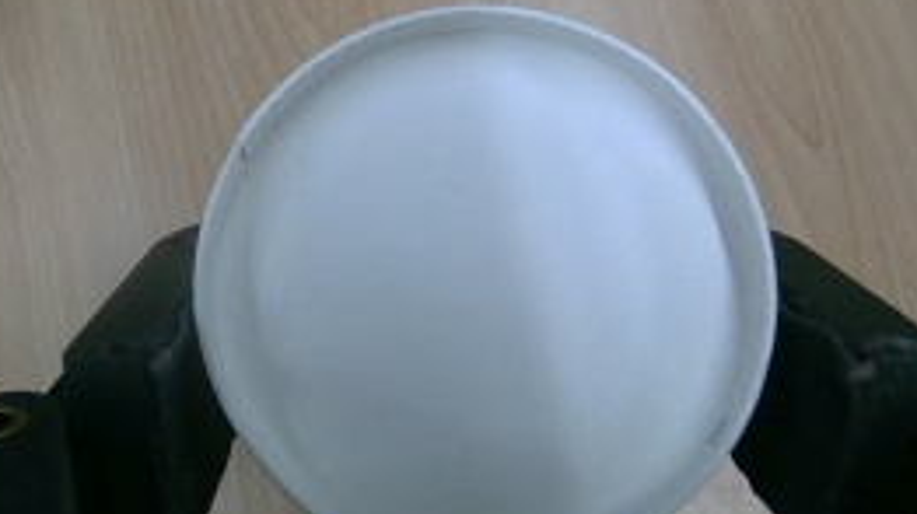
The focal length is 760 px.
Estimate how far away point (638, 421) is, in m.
0.08
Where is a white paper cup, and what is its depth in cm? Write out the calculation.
Position in the image: (484, 274)
Opposite edges: (287, 489), (685, 91)
Apparent size = sqrt((685 - 287)**2 + (489 - 91)**2) = 563 px
Physical size ~ 5.7 cm
Distance = focal length * physical size / apparent size = 760 * 5.7 / 563 = 7.7 cm
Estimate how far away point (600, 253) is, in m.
0.08
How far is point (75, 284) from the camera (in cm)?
26.5
